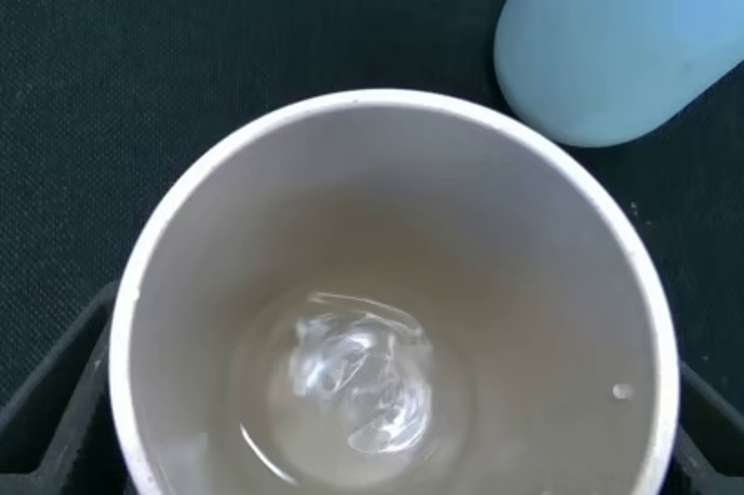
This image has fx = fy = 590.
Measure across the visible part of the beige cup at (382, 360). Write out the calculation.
Physical span ~ 7.6 cm
Endpoints: (110, 360), (677, 360)
Span in the image = 677 - 110 = 567 px
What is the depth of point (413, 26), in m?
0.21
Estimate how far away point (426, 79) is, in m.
0.20
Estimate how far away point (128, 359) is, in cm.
7.9
